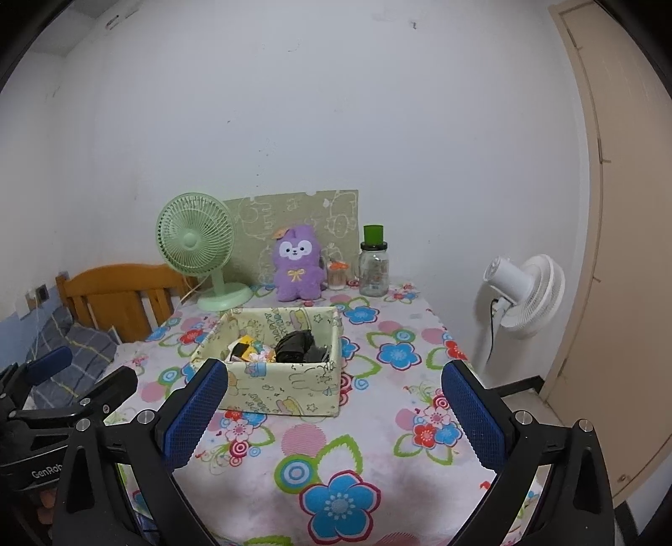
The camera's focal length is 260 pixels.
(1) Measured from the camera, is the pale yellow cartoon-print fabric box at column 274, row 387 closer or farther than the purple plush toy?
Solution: closer
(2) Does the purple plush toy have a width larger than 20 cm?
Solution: Nope
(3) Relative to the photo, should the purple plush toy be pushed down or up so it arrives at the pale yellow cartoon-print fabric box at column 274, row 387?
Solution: down
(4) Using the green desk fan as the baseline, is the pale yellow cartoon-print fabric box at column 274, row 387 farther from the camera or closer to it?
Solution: closer
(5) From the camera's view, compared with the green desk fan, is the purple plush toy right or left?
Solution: right
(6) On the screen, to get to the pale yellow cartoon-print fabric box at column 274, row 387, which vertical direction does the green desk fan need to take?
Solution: down
